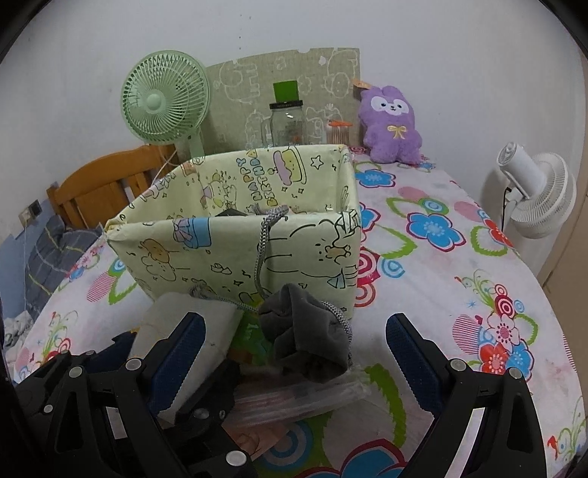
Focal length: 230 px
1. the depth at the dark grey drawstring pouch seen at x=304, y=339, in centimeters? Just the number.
10.4
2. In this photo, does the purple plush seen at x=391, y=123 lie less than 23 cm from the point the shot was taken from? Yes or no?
no
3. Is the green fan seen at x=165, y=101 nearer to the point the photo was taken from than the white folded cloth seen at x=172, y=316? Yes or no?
no
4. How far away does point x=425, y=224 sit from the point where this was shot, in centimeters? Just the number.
26.7
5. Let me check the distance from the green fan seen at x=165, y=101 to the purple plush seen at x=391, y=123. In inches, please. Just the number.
18.4
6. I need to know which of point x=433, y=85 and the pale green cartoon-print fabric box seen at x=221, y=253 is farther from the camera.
point x=433, y=85
